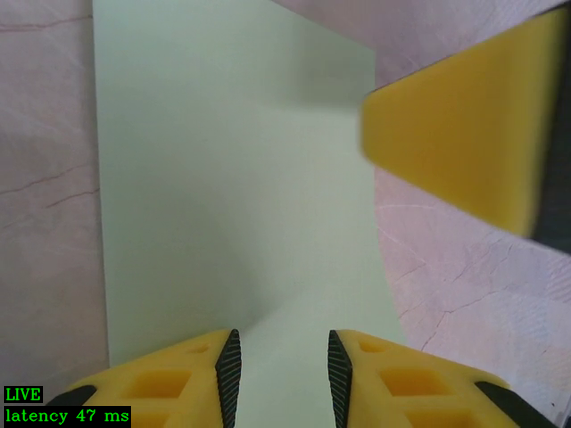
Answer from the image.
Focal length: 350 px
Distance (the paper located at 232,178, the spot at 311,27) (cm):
5.5
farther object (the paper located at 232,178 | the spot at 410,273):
spot at 410,273
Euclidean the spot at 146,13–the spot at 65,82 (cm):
2.4
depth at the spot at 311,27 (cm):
10.7
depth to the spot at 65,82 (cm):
6.7
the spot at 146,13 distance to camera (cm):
7.6
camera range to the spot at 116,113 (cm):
7.3
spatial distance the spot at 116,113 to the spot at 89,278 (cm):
3.5
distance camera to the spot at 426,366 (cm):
6.8
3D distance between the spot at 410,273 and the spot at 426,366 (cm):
9.0
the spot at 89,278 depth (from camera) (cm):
7.2
